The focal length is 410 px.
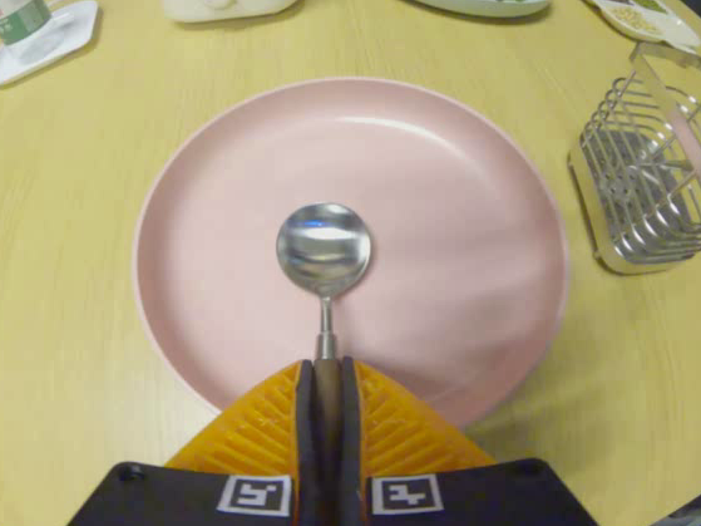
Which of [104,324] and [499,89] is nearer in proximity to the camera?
[104,324]

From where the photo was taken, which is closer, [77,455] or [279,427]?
[279,427]

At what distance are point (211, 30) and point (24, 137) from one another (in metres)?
0.191

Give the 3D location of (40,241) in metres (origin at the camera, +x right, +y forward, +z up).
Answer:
(-0.192, 0.203, 0.007)

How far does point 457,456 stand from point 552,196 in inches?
5.88

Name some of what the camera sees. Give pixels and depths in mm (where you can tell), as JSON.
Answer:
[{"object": "round wooden table", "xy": [25, 239], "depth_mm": 204}, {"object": "wire cutlery holder", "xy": [637, 191]}, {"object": "pink plate", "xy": [449, 152], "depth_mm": 218}, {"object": "spoon", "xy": [324, 250], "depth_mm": 188}, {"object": "small sauce dish", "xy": [635, 8], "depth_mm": 321}]

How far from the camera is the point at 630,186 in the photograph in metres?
0.168

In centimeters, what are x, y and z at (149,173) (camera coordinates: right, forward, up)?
(-12.2, 22.3, 5.9)

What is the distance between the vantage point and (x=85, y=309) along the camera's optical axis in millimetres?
190

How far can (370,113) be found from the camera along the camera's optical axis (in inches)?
8.83

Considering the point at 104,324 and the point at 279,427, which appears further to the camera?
the point at 104,324

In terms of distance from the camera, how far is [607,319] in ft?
0.622

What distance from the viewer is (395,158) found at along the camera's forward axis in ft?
0.720

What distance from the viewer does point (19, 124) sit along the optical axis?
241 mm

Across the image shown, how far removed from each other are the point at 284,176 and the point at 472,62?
0.616ft

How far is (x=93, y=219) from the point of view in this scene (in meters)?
0.211

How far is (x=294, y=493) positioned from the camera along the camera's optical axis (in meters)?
0.070

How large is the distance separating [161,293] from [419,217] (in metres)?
0.133
